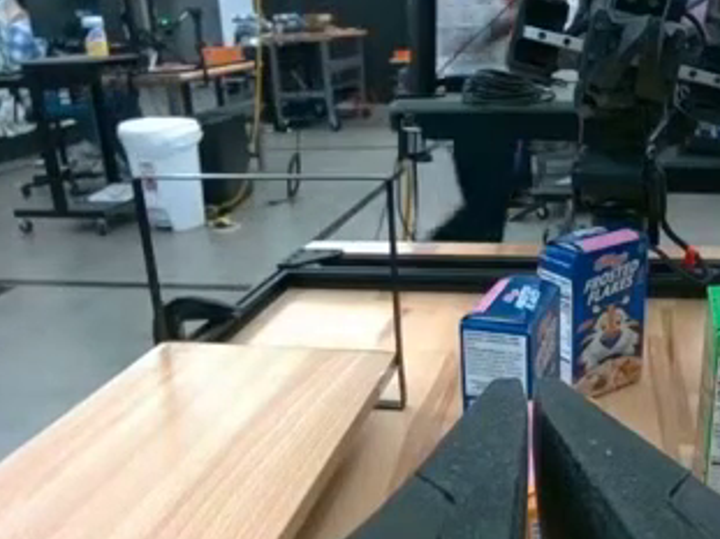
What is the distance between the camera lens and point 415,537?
6.1cm

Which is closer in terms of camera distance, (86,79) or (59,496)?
(59,496)

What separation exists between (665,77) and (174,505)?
0.433 meters

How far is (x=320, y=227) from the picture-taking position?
13.584 ft

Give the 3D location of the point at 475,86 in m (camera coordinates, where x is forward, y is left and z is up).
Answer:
(1.231, -0.194, 0.302)

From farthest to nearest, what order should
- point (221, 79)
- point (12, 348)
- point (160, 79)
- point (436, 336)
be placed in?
1. point (221, 79)
2. point (160, 79)
3. point (12, 348)
4. point (436, 336)

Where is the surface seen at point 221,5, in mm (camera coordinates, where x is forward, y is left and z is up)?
(5213, 911, 1771)

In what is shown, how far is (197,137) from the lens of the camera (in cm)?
406.1

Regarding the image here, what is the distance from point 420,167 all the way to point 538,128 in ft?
1.063

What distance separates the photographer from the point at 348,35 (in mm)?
5036

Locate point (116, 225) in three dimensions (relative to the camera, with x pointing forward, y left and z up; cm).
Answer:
(449.9, 136.5, 24.9)

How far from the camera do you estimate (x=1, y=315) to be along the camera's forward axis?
10.812 ft

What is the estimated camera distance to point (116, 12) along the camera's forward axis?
14.048 feet

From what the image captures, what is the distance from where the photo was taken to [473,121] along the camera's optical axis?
1.189 meters

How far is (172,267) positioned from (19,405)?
1.286 m

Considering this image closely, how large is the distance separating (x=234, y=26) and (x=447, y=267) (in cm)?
473.4

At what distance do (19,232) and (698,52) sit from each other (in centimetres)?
450.9

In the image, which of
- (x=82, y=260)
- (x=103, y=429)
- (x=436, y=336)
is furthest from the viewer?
(x=82, y=260)

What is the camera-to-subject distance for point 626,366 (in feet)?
1.829

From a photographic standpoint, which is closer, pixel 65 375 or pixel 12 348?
pixel 65 375

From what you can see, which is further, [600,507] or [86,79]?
[86,79]

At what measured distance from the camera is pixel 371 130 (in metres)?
5.171

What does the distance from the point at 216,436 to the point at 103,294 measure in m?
3.139
